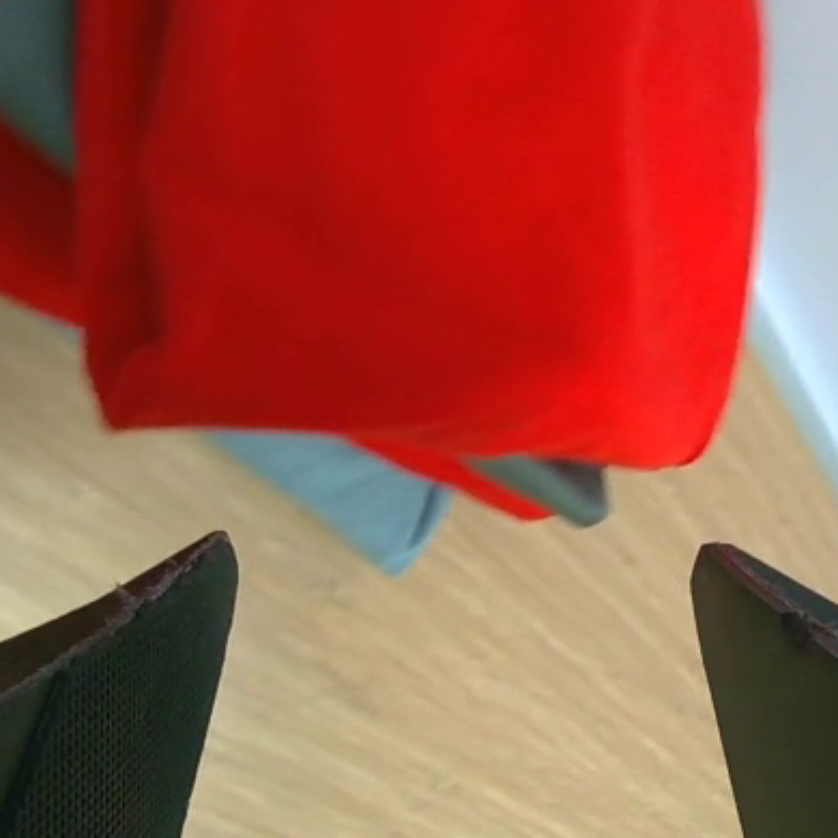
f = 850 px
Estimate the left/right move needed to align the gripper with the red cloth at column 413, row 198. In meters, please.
0.012 meters left to line up with the red cloth at column 413, row 198.

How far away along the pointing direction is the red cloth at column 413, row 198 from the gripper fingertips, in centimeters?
Looks like 7.4 centimeters.

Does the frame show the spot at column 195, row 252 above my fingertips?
Yes.

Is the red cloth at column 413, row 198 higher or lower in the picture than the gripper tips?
In the picture, the red cloth at column 413, row 198 appears higher than the gripper tips.

